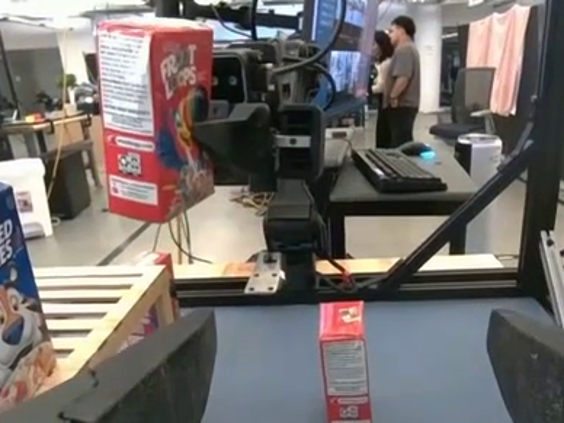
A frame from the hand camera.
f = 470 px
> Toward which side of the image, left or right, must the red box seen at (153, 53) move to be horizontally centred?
right
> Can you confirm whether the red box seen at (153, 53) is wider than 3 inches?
No.
